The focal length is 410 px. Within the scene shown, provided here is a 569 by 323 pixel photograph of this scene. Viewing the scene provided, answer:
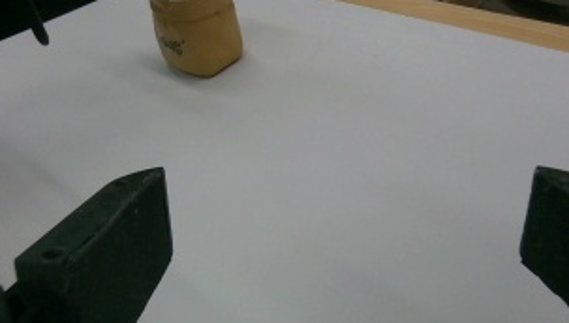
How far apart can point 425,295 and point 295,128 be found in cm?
16.4

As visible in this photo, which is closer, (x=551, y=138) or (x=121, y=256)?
(x=121, y=256)

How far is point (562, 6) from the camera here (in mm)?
1613

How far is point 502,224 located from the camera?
0.235 metres

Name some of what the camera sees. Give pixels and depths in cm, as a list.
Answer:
- small tan pouch [196,23]: 36.3 cm

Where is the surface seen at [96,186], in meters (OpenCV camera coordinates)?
(-0.136, 0.018, 0.306)

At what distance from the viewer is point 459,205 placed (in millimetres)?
249

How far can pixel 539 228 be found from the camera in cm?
8.8

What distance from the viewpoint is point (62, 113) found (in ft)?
1.264

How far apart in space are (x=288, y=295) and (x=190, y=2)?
0.256 meters

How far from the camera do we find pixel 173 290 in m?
0.235

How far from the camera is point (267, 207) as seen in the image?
27.0cm

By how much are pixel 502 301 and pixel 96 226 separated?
0.667 feet

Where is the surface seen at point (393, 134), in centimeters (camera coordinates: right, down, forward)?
(8.3, -2.1, 30.5)

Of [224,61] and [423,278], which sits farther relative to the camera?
[224,61]

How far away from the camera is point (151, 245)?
0.281ft

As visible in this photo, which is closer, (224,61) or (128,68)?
(224,61)

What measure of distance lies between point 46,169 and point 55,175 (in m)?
0.013
